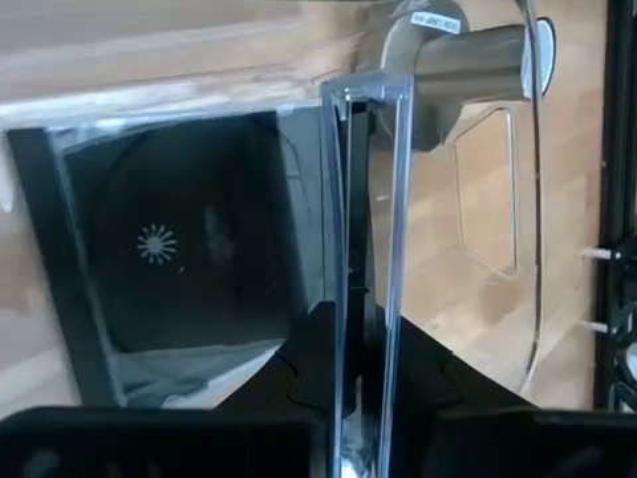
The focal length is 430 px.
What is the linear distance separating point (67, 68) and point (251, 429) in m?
0.167

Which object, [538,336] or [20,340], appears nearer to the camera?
[20,340]

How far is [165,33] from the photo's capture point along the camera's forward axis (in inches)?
6.93

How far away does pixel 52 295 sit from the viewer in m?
0.156

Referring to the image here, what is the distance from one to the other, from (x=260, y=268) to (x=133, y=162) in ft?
0.267

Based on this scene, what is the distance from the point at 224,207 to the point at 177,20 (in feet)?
0.272

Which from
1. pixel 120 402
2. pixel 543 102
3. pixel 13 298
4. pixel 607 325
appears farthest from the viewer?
pixel 607 325

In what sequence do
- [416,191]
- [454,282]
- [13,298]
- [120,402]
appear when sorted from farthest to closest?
1. [454,282]
2. [416,191]
3. [120,402]
4. [13,298]

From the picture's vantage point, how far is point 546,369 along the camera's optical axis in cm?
52.0

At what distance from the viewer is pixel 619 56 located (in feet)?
1.758

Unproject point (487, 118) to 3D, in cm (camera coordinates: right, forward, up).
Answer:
(13.9, 36.5, 9.9)

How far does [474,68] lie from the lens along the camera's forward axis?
23.2 cm

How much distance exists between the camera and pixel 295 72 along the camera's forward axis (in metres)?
0.225

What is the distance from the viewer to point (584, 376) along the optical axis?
2.029 feet

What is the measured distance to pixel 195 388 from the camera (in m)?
0.203

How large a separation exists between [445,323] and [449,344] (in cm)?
2.2

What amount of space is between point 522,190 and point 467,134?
0.377 ft

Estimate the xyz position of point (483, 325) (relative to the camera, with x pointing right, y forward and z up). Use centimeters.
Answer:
(15.0, 40.0, -7.9)

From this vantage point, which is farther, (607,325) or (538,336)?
(607,325)

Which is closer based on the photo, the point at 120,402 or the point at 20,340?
the point at 20,340

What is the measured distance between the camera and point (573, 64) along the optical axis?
47.4 centimetres

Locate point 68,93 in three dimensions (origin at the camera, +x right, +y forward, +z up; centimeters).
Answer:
(-9.3, 15.3, 5.4)

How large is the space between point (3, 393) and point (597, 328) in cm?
68.8
